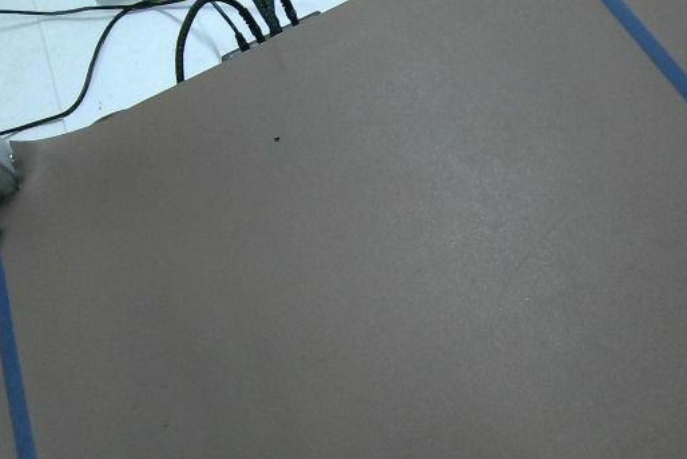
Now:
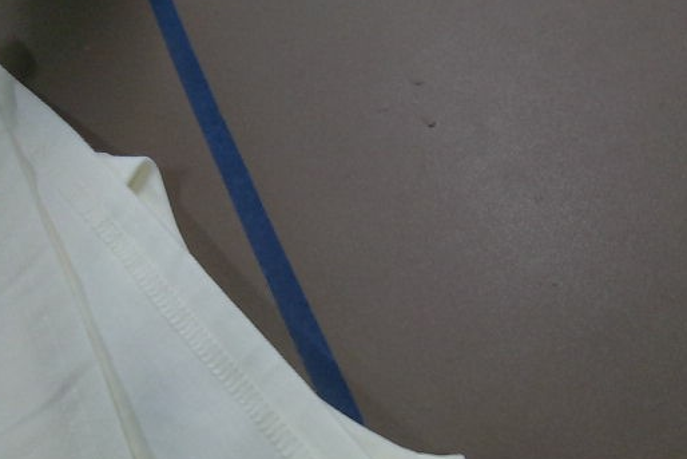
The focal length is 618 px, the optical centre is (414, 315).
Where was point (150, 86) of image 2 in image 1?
out of view
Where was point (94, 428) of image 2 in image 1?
out of view
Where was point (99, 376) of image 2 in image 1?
out of view
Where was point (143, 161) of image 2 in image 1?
out of view
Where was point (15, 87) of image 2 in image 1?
out of view
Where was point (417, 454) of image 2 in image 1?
out of view
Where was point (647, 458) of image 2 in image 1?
out of view
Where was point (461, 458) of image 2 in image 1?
out of view
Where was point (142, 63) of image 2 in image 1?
out of view
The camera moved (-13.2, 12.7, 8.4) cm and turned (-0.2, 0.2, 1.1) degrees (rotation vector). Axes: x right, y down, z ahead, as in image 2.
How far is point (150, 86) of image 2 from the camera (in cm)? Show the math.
Same point in image 1: out of view, so can't triangulate
Depth by eye ≈ 26.4 cm
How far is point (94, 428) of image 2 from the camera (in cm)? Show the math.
Same point in image 1: out of view, so can't triangulate
Depth by eye ≈ 20.2 cm
